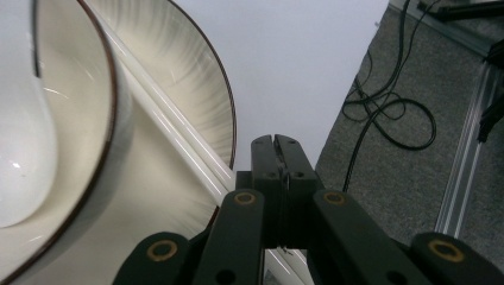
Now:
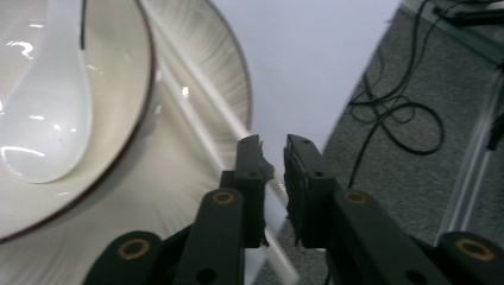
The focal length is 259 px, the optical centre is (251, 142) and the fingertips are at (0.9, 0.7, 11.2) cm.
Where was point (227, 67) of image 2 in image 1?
[208, 83]
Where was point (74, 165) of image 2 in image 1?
[40, 203]
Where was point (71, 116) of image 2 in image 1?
[32, 148]
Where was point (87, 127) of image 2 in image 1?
[52, 158]
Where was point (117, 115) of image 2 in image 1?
[88, 143]
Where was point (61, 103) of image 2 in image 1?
[18, 134]
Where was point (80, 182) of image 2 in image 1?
[48, 223]
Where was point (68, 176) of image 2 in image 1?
[34, 216]
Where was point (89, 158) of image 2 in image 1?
[58, 194]
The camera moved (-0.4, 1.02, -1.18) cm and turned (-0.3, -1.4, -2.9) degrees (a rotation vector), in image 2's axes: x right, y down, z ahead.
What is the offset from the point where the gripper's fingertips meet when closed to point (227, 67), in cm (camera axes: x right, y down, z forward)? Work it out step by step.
In image 1: (208, 83)
Lens distortion: small
Corrected for the turn = (208, 83) rotated by (0.3, 1.4, 2.9) degrees = (217, 80)
Parallax in y = 80 − 67 = 13 px
Pixels from centre = 80 − 142 = -62 px
Depth = (focal length × move down − pixels from centre × move ahead) / parallax = (259 × 1.02 − (-62) × (-1.18)) / 13 = (264.18 − 73.16) / 13 = 191.02 / 13 = 14.7 cm
Right of the camera = (x − centre x) × depth / focal length = (227 − 251) × 14.7 / 259 = -1.4 cm
Down from the camera = (y − centre y) × depth / focal length = (67 − 142) × 14.7 / 259 = -4.3 cm
From the fingertips = (right, down, depth) − fingertips = (-1.4, -4.3, 14.7) − (0.9, 0.7, 11.2) = (-2.3, -5.0, 3.5) cm
Would the fingertips close on that exact spot? no
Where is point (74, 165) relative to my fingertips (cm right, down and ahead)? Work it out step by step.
In image 1: (40, 203)
Lens distortion: small
Corrected for the turn = (40, 203) rotated by (0.3, 1.4, 2.9) degrees = (48, 190)
Parallax in x = 48 − 74 = -26 px
Pixels from centre = 48 − 251 = -203 px
Depth = (focal length × move right − pixels from centre × move ahead) / parallax = (259 × (-0.4) − (-203) × (-1.18)) / (-26) = (-103.6 − 239.54) / (-26) = -343.14 / (-26) = 13.2 cm
Right of the camera = (x − centre x) × depth / focal length = (74 − 251) × 13.2 / 259 = -9.0 cm
Down from the camera = (y − centre y) × depth / focal length = (165 − 142) × 13.2 / 259 = 1.2 cm
From the fingertips = (right, down, depth) − fingertips = (-9.0, 1.2, 13.2) − (0.9, 0.7, 11.2) = (-9.9, 0.5, 2.0) cm
Would the fingertips close on that exact spot? no
